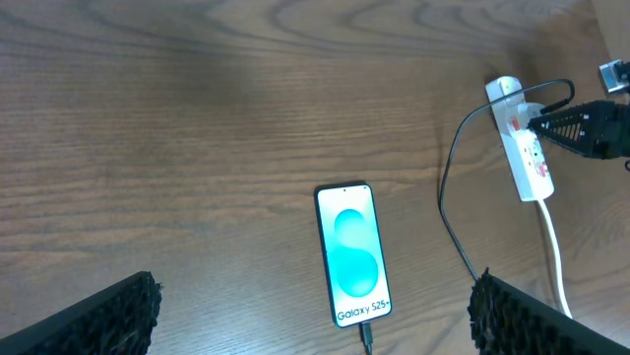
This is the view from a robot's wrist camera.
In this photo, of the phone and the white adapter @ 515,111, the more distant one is the white adapter.
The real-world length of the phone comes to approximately 16 centimetres.
